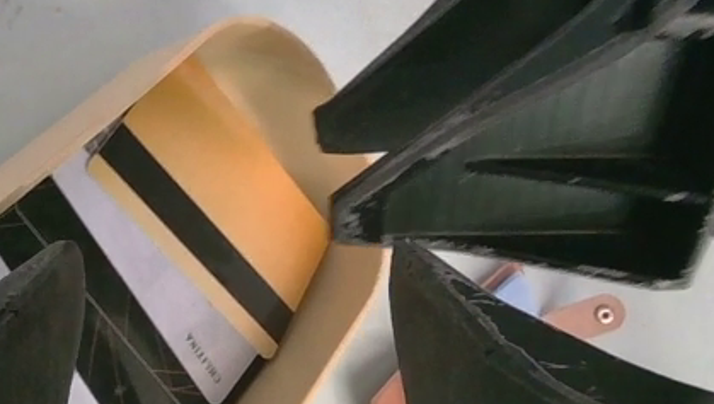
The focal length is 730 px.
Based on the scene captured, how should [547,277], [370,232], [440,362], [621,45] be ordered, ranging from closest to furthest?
[440,362]
[621,45]
[370,232]
[547,277]

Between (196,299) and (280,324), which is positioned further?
(280,324)

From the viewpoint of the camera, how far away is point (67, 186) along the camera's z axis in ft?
0.579

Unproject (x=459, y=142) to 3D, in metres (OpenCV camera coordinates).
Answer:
(0.022, -0.013, 0.166)

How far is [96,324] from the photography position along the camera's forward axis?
0.180 m

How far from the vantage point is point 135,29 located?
0.750 ft

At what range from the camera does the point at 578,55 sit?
15.4cm

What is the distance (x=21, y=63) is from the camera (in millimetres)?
195

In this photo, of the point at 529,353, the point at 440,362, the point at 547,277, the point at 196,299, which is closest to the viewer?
the point at 529,353

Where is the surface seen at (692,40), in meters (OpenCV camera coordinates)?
(0.068, -0.034, 0.161)

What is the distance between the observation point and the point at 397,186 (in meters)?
0.171

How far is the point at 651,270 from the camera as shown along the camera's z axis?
17.7cm

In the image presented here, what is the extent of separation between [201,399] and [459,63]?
0.380 feet

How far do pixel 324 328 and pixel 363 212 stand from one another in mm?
68

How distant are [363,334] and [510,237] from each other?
0.444 ft

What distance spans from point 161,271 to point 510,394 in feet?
0.427

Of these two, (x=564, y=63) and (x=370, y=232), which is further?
(x=370, y=232)

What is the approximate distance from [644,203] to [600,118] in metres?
0.027

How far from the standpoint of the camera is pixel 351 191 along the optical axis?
6.90 inches

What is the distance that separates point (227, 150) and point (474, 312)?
0.435ft

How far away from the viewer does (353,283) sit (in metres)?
0.242

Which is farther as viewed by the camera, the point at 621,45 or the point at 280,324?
the point at 280,324

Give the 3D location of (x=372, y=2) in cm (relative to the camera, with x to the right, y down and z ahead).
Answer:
(0.6, -9.1, 33.6)
